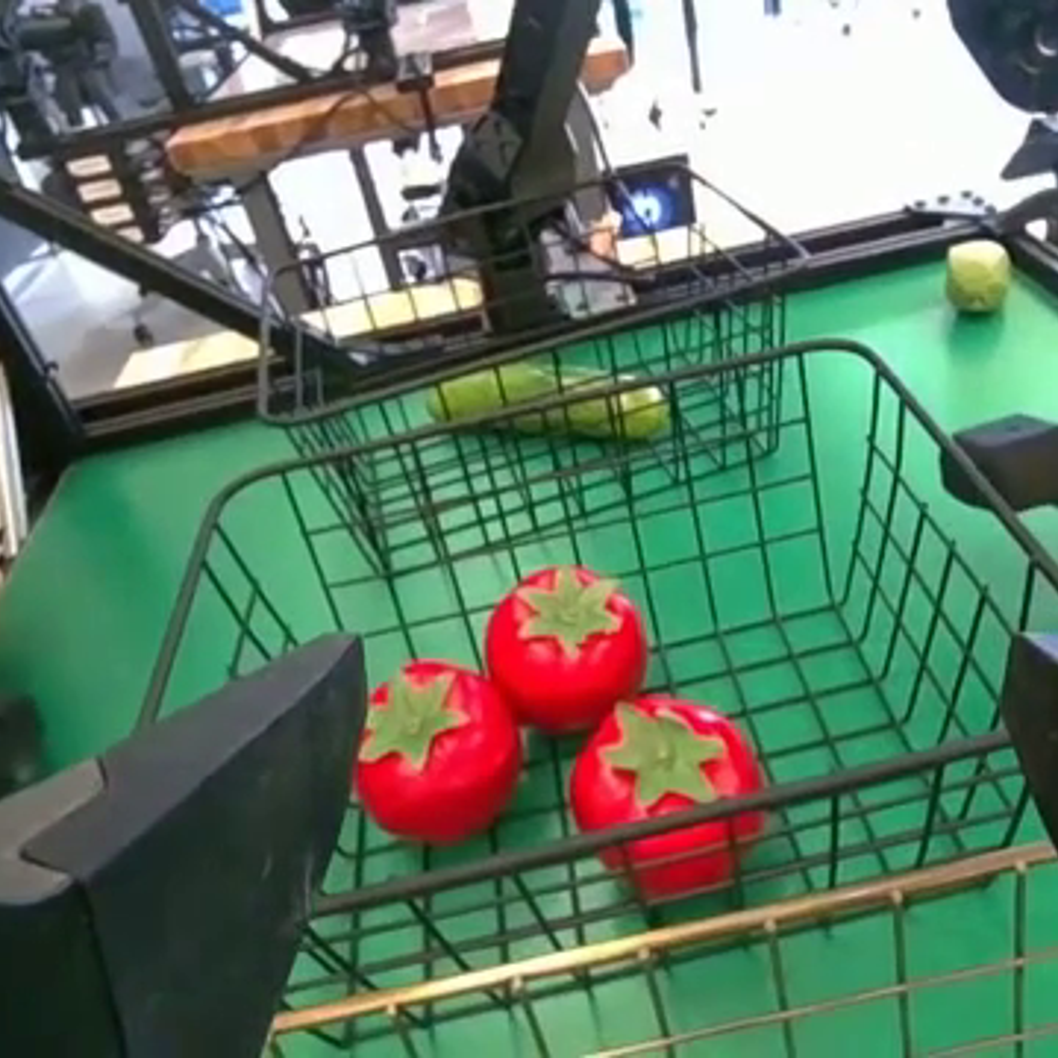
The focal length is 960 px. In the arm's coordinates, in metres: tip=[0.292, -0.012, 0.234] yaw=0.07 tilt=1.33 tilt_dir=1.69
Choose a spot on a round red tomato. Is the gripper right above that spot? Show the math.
Round red tomato: pixel (442, 759)
Where the gripper would land: below the image
Gap right in the image ≈ -0.110 m
Gap up in the image ≈ 0.161 m
Image right, in the arm's axes = (cos(yaw), sin(yaw)) = (cos(0.07), sin(0.07)) = (0.998, 0.070)
Image up, in the arm's axes = (-sin(yaw), cos(yaw)) = (-0.070, 0.998)
Move = gap right * image right + gap up * image up = -0.110 * (0.998, 0.070) + 0.161 * (-0.070, 0.998) = (-0.121, 0.153) m
New position = tip + move = (0.292, -0.012) + (-0.121, 0.153) = (0.171, 0.141) m
Length of the move = sqrt((-0.121)^2 + 0.153^2) = 0.195 m
Lined up (within 0.02 m)? 0.195 >= 0.02, so no
